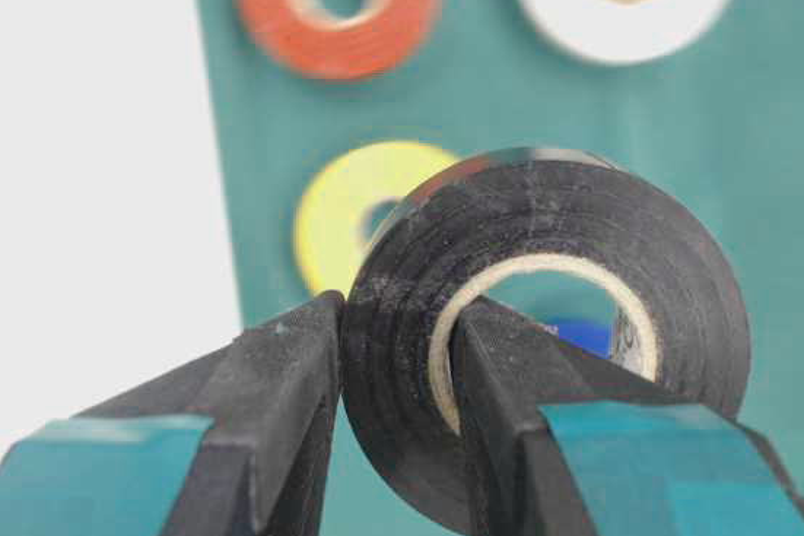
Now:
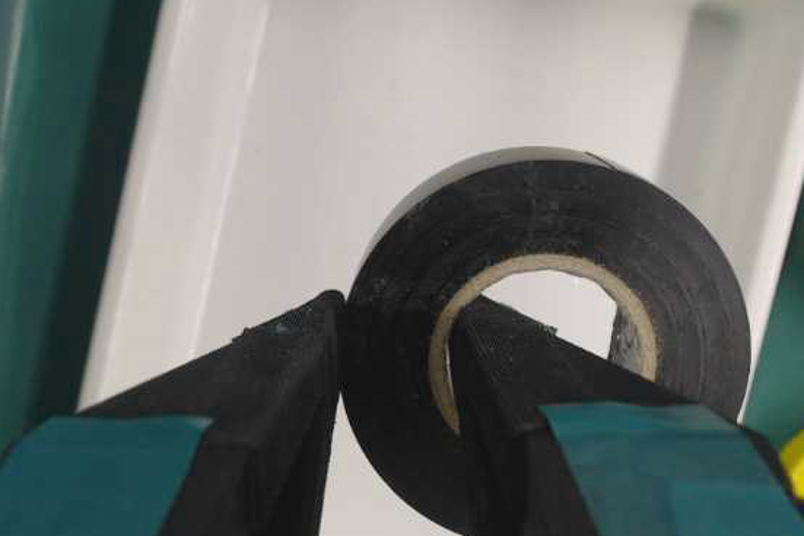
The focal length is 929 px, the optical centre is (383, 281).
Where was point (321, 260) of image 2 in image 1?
out of view
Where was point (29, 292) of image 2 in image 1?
out of view
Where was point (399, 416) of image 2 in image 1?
moved
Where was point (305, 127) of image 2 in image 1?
out of view
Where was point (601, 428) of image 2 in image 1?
on the gripper
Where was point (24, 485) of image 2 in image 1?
on the gripper
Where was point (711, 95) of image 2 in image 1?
out of view
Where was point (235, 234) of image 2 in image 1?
out of view
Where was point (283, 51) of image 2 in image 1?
out of view
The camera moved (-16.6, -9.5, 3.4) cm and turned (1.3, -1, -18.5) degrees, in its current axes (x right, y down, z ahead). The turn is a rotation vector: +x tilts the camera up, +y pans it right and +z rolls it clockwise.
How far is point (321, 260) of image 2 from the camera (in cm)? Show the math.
Same point in image 1: out of view, so can't triangulate
Estimated depth: about 36.2 cm
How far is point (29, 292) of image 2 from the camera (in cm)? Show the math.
Same point in image 1: out of view, so can't triangulate
Estimated depth: about 37.7 cm
